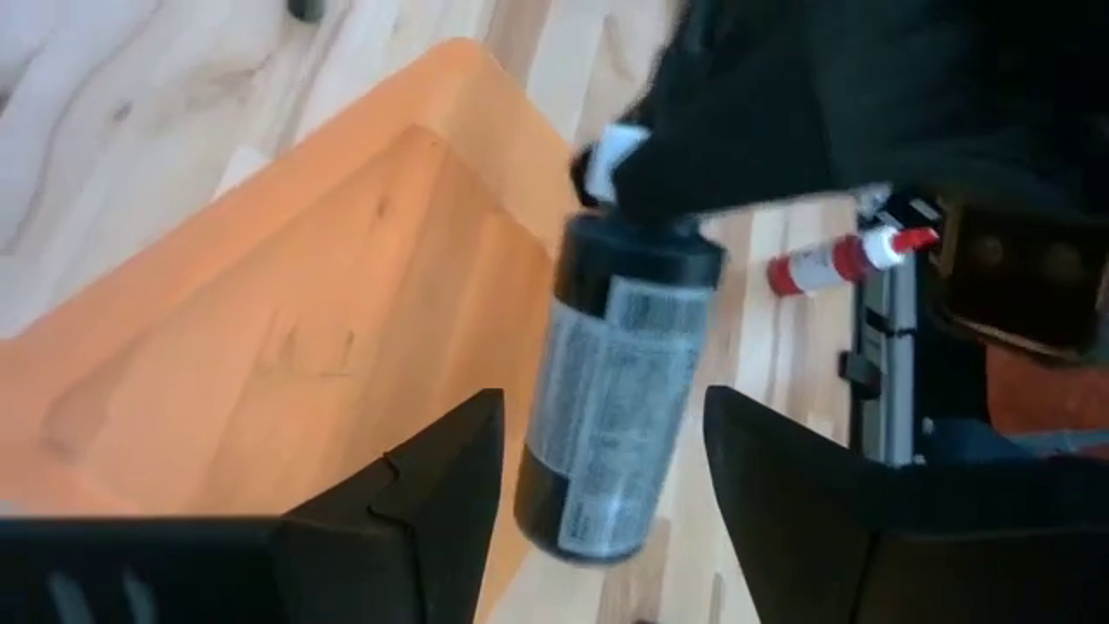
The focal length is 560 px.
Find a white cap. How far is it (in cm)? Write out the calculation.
Location: (621, 137)
Edge pixels: (594, 196), (630, 124)
Span in the image = √((630 − 594)² + (196 − 124)²) = 80 px
True span ≈ 1.5 cm
Depth = focal length × true span ÷ span in the image = 560 × 1.5 ÷ 80 = 10.5 cm
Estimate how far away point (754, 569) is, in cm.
8.4
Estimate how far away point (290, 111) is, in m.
0.290
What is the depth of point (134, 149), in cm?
25.0
